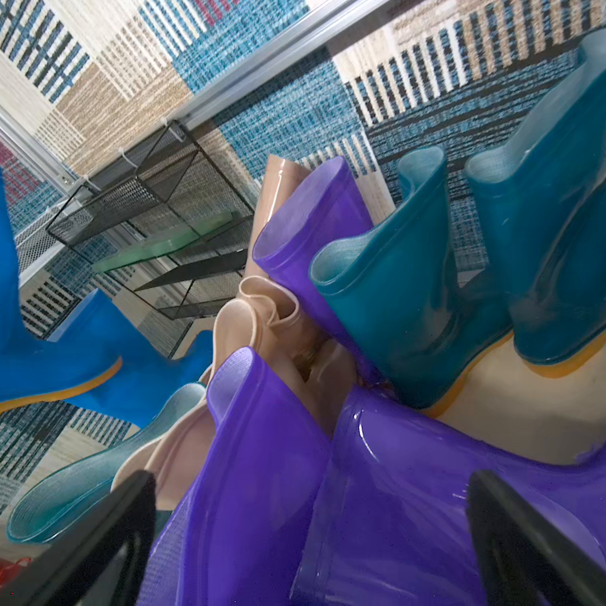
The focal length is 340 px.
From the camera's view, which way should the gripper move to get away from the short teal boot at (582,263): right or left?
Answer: left
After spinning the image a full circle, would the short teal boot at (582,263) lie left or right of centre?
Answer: right
